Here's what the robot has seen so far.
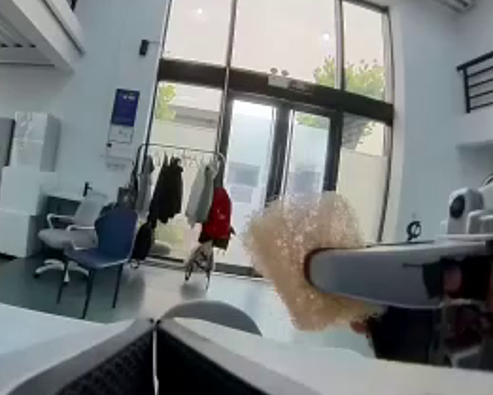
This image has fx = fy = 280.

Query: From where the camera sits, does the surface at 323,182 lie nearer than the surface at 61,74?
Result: no
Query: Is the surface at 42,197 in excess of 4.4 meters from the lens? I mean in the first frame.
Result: no
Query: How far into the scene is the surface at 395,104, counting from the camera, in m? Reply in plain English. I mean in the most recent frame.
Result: From where the picture was taken, the surface at 395,104 is about 4.48 meters away.
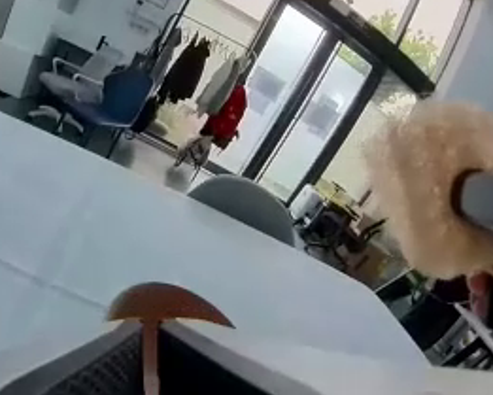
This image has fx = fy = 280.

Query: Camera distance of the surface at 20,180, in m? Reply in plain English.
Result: The surface at 20,180 lies at roughly 0.26 meters from the camera.
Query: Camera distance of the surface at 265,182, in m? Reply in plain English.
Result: The camera's distance to the surface at 265,182 comes out to 4.04 meters.
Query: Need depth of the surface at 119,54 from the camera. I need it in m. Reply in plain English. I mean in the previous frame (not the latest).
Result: From where the picture was taken, the surface at 119,54 is about 3.16 meters away.
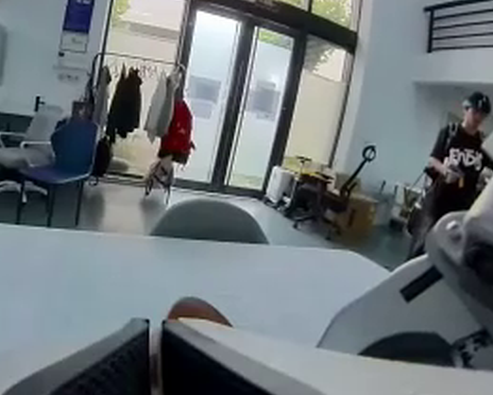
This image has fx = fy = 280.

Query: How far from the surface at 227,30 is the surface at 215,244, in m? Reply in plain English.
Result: The surface at 227,30 lies at a distance from the surface at 215,244 of about 3.66 meters.
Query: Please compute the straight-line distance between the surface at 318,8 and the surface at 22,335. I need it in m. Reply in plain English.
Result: Measured in 3D, the distance from the surface at 318,8 to the surface at 22,335 is 4.98 meters.
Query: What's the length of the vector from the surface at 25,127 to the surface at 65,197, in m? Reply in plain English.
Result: Measured in 3D, the distance from the surface at 25,127 to the surface at 65,197 is 0.91 meters.
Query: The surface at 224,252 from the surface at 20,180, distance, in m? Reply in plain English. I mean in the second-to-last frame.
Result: The distance of the surface at 224,252 from the surface at 20,180 is about 0.31 meters.
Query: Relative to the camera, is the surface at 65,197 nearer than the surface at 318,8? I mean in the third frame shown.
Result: yes
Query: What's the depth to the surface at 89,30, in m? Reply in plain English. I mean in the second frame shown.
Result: The z-distance from the camera to the surface at 89,30 is 2.47 meters.
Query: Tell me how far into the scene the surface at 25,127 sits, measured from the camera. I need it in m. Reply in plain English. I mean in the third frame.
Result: Along the camera's viewing axis, the surface at 25,127 is 2.26 meters out.
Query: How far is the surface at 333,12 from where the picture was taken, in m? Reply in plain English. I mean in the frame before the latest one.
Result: Along the camera's viewing axis, the surface at 333,12 is 3.36 meters out.
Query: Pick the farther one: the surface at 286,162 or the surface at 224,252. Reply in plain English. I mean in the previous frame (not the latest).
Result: Of the surface at 286,162 and the surface at 224,252, the one farther from the camera is the surface at 286,162.
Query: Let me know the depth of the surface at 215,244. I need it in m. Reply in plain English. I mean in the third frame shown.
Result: The surface at 215,244 is at a depth of 0.59 meters.
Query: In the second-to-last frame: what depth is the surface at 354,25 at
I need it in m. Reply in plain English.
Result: The camera sees the surface at 354,25 at a depth of 3.50 meters.
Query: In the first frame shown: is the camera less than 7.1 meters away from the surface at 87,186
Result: yes
